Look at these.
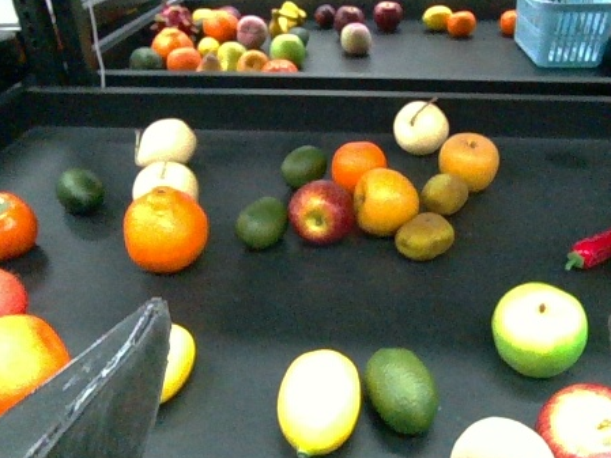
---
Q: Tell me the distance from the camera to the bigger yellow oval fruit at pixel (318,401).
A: 17.6 inches
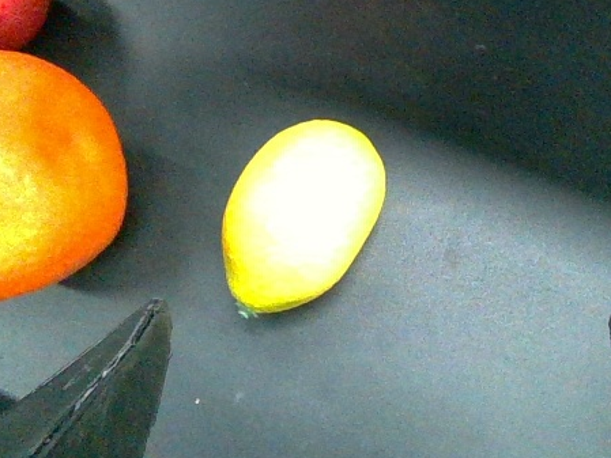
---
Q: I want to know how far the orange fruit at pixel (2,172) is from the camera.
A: 7.1 inches
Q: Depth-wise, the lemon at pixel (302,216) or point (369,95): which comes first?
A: The lemon at pixel (302,216)
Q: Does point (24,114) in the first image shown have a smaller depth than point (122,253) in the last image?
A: No
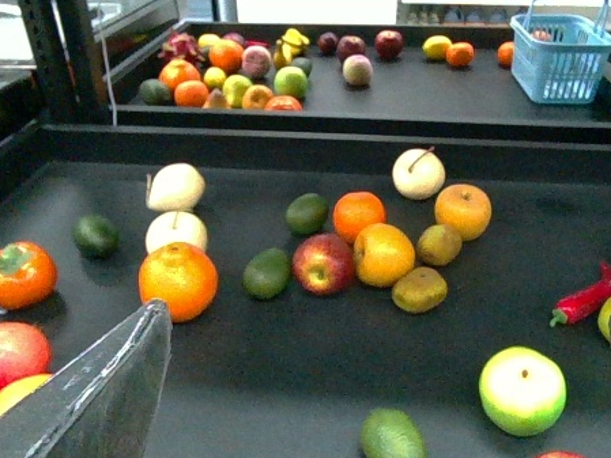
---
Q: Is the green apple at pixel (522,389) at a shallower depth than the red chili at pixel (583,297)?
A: Yes
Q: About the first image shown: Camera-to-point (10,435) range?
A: 2.8 inches
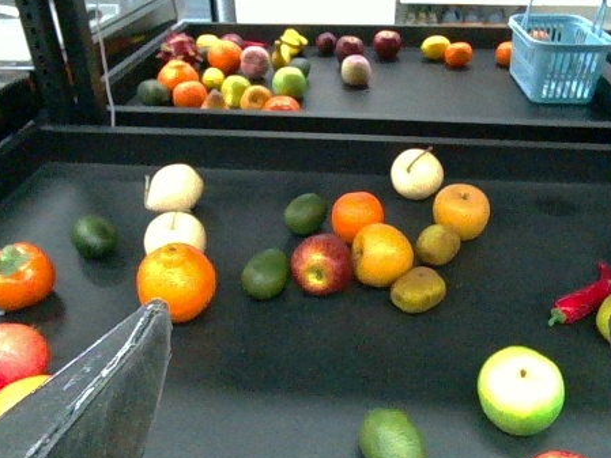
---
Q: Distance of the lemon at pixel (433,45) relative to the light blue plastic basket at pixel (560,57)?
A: 18.6 inches
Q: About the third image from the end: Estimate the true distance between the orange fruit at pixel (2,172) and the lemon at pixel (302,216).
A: 4.0 inches
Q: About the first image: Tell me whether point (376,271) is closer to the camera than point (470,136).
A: Yes
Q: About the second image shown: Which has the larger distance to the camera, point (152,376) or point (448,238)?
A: Point (448,238)
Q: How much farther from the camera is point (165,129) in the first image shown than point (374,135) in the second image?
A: 24.9 inches
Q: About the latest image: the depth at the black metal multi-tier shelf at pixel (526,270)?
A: 30.3 inches
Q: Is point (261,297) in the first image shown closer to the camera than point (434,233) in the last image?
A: Yes
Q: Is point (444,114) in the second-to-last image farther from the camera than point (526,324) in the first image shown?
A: Yes
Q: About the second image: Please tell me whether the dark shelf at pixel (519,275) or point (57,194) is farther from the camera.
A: The dark shelf at pixel (519,275)
